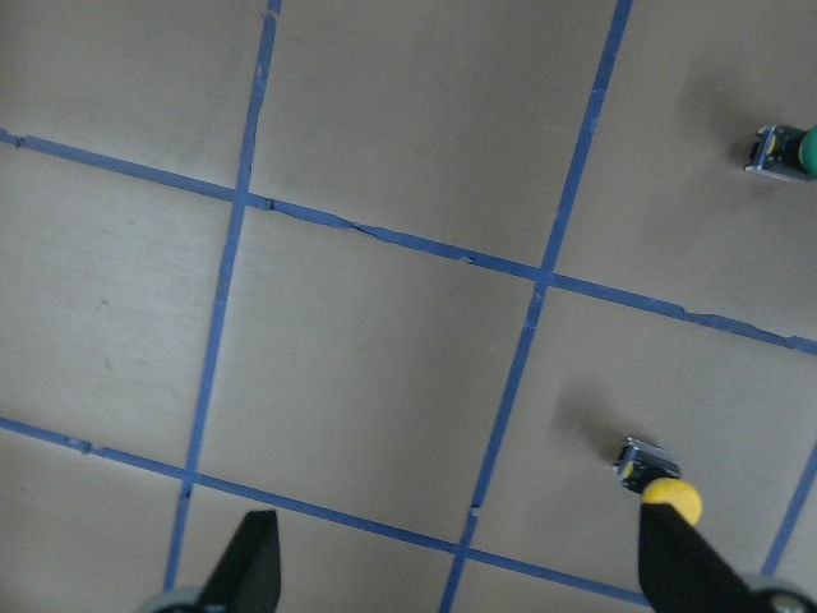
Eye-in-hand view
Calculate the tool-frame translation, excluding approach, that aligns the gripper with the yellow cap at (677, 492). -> 167 millimeters to the right, 92 millimeters down
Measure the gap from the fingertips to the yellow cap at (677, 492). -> 303 millimeters
